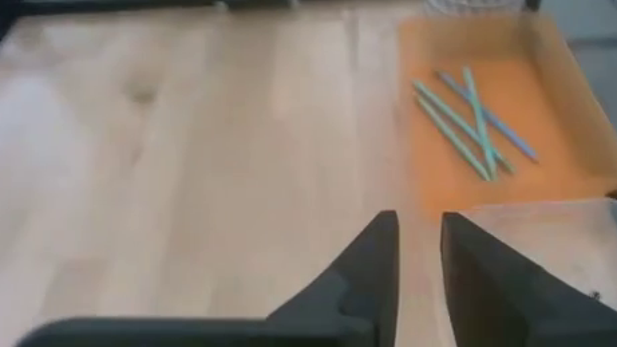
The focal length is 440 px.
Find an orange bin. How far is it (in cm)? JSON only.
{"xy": [533, 90], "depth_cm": 55.1}
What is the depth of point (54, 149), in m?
0.480
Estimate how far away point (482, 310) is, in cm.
7.9
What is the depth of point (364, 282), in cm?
7.1
